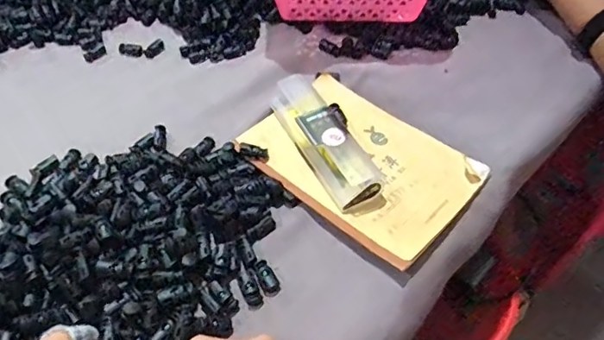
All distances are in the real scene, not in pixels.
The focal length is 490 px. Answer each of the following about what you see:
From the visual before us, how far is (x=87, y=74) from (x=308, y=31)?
261 millimetres

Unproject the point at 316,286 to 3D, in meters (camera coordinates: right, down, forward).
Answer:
(0.012, 0.097, 0.413)

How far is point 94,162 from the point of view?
0.481m

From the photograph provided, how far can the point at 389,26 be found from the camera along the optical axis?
585 millimetres

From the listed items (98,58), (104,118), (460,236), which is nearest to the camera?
(460,236)

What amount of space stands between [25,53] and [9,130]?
0.446ft

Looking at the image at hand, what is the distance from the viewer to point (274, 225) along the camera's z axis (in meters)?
0.436

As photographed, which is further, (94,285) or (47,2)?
(47,2)

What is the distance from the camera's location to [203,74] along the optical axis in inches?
23.04

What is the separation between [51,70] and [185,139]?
7.84 inches

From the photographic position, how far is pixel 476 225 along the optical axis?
45.9 centimetres

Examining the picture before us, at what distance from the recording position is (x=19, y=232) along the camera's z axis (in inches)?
16.06

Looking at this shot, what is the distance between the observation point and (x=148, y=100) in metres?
0.551

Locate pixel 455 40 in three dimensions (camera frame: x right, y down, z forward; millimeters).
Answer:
(183, -154, 590)

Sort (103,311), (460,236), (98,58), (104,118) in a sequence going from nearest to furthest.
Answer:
(103,311), (460,236), (104,118), (98,58)

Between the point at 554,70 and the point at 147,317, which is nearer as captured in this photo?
the point at 147,317

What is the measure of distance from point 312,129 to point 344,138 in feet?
0.103

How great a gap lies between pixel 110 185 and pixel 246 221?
0.413 feet

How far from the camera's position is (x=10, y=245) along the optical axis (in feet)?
1.291

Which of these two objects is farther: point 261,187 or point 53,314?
point 261,187

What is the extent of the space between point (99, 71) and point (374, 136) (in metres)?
0.325

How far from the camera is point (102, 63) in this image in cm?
58.3

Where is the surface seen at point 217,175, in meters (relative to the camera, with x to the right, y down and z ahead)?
(-0.078, 0.005, 0.456)
